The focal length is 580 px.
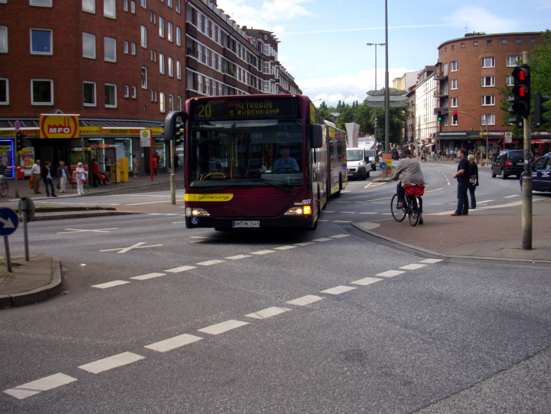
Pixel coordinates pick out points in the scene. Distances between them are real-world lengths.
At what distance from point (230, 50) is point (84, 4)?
1475 inches

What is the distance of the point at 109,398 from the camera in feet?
12.9

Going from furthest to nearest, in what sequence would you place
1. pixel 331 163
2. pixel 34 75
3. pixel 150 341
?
1. pixel 34 75
2. pixel 331 163
3. pixel 150 341

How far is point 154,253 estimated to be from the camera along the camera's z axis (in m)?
10.7

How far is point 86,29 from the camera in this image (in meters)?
40.6

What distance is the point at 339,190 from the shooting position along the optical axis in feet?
83.7

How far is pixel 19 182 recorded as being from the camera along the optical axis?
122 ft

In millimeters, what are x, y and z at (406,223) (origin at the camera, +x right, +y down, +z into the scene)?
(3292, 421, 14651)

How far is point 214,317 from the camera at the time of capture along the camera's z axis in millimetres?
6062

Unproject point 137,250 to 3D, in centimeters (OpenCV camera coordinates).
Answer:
(-261, 83, 1105)

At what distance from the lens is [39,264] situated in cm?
884

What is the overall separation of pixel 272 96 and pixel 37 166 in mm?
21564

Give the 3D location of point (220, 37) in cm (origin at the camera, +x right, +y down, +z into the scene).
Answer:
(-679, -2091, 7196)

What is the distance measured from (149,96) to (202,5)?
18690 mm

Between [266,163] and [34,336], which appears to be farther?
[266,163]

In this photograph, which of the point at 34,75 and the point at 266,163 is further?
the point at 34,75

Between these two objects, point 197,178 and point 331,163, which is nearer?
point 197,178

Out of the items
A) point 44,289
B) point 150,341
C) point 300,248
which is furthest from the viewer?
point 300,248

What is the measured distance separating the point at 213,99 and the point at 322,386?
26.5ft

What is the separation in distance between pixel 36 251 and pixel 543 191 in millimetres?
19447

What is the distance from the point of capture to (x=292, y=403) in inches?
150

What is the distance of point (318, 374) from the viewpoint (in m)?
4.31

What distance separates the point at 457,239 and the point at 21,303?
8.18m
